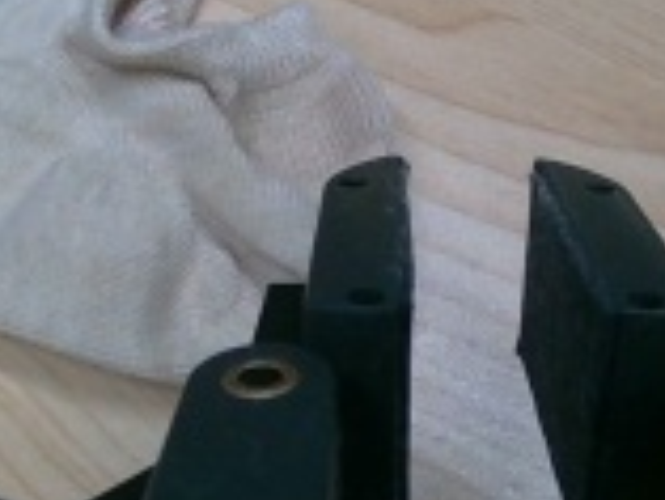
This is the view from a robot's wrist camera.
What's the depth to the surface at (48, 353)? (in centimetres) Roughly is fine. The depth is 14 centimetres.
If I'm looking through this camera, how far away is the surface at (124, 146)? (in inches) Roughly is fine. 6 inches, roughly.
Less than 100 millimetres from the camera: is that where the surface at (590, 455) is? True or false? true
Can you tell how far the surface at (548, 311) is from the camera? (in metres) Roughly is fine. 0.09 metres, roughly.
